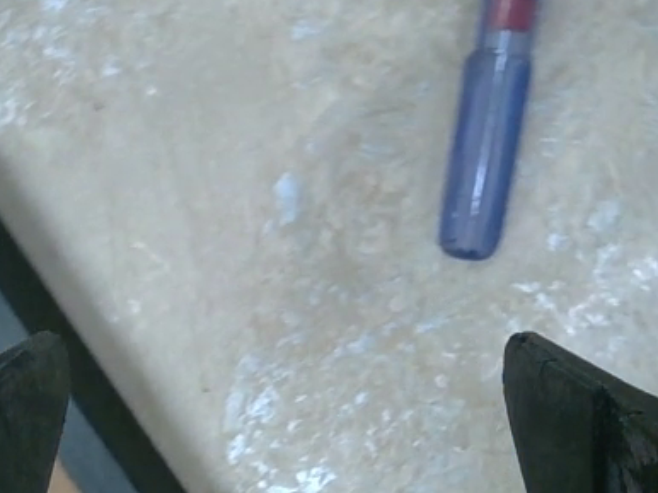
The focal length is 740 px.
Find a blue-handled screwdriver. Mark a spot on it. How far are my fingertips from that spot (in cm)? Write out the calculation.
Where the fingertips would meet: at (285, 348), depth ≈ 15.0 cm
Blue-handled screwdriver: at (488, 140), depth ≈ 20.9 cm
Forward = object depth − fingertip depth = 20.9 − 15.0 = 5.9 cm
Right of the fingertips ≈ 5.7 cm
Down from the fingertips ≈ -5.2 cm
Total distance = √(forward² + right² + down²) = √(5.9² + 5.7² + (-5.2)²) = 9.7 cm
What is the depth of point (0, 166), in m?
0.245
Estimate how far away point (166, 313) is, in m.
0.247
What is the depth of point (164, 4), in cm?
22.8
